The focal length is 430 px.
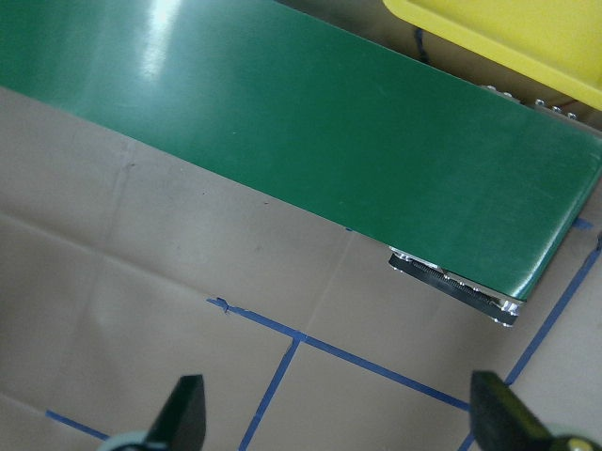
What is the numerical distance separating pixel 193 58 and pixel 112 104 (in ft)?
0.27

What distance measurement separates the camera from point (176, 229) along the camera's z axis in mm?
480

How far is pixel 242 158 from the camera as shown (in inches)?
14.86

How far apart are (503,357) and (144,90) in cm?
46.2

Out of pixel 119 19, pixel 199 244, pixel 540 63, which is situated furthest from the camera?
pixel 199 244

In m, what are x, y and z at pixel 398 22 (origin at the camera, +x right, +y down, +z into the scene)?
(0.086, -0.188, 0.406)

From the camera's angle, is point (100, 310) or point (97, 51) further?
point (100, 310)

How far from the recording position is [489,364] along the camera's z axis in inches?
19.37

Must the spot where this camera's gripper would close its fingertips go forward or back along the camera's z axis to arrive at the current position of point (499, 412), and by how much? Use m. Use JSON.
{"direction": "back", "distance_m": 0.036}

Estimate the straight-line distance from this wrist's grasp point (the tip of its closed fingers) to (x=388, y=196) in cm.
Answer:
24.0

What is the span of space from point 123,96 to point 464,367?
0.45 meters

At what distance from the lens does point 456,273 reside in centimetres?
39.1

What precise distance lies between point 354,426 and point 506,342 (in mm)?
206

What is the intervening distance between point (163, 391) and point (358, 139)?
1.303 feet

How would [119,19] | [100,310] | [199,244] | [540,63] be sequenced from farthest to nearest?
[100,310] → [199,244] → [540,63] → [119,19]

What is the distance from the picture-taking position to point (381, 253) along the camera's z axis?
1.533 feet

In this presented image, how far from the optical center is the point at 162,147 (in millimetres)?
382

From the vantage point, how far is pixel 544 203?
369 millimetres

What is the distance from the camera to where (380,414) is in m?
0.52

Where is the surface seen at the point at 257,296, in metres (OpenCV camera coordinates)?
(-0.056, 0.084, 0.494)

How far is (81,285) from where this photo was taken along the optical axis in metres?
0.51

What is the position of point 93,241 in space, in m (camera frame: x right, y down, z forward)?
(-0.241, 0.022, 0.492)

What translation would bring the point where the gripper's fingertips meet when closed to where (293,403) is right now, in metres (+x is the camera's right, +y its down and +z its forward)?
(-0.027, 0.160, 0.368)

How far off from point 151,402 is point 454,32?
53.7cm

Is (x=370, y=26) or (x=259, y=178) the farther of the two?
(x=370, y=26)

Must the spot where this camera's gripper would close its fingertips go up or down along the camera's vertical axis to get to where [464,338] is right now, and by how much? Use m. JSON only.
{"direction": "down", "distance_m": 0.070}

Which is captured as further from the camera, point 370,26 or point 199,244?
point 199,244
